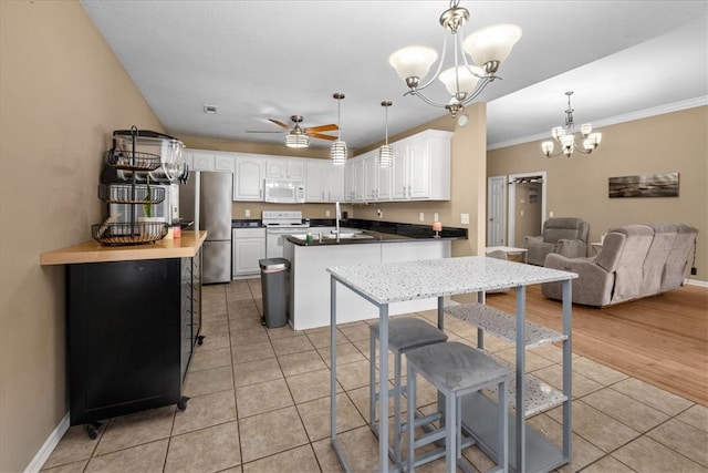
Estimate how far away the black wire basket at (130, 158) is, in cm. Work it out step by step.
Opposite edges: (106, 159), (161, 161)
Physical size: about 35.4 cm
Size in the image = sqrt((161 - 106)^2 + (161 - 159)^2) = 55 px
Focal length: about 320 px
Depth = focal length * physical size / size in the image = 320 * 35.4 / 55 = 206.0 cm
